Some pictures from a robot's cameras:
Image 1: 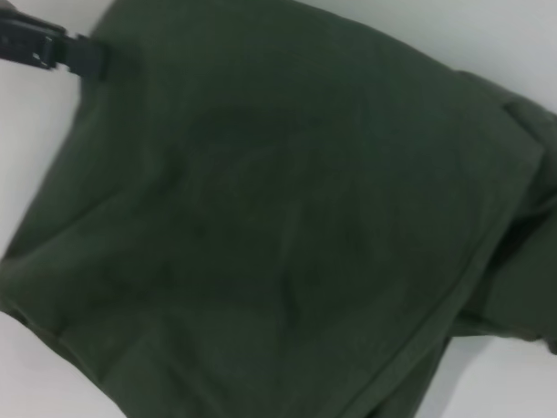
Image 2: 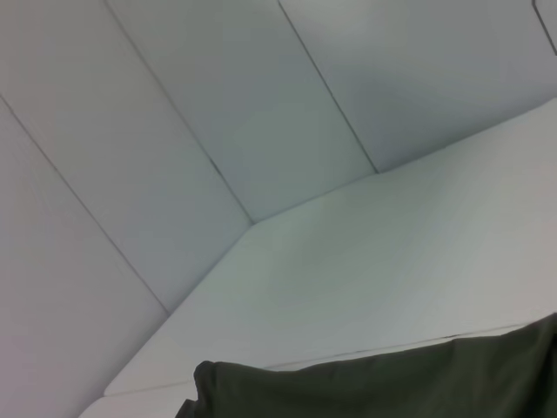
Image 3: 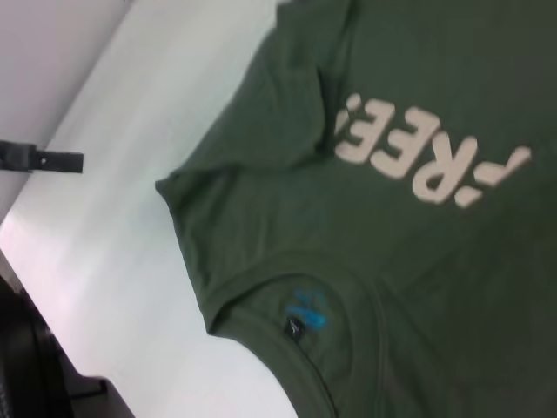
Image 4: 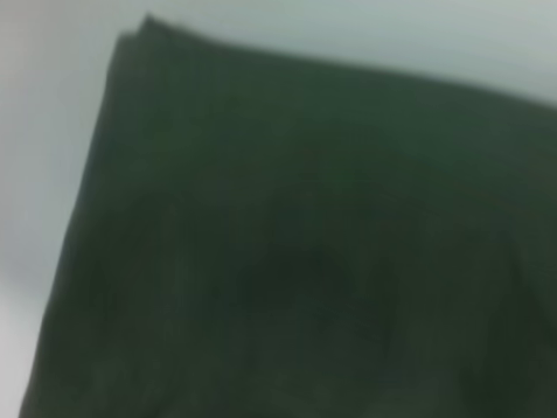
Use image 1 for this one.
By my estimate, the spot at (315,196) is 30.3 cm from the camera.
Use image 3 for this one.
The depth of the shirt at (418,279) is 34.3 cm.
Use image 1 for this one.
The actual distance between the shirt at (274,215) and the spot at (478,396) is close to 13.7 cm.
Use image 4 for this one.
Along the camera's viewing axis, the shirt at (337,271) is 28.7 cm out.
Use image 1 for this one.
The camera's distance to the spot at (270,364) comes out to 29.1 cm.
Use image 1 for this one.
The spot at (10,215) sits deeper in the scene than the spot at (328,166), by 7.7 cm.
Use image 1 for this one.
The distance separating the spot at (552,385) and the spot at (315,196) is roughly 14.6 cm.
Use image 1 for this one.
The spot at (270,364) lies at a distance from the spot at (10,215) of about 21.4 cm.
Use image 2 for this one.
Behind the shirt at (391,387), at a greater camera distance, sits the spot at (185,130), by 93.7 cm.
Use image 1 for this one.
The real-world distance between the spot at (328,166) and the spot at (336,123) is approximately 2.4 cm.
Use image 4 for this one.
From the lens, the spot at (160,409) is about 29.4 cm away.
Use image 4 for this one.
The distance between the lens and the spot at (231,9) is 32.4 cm.
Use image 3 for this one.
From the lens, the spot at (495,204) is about 32.9 cm away.
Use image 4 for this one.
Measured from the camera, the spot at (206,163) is 30.8 cm away.
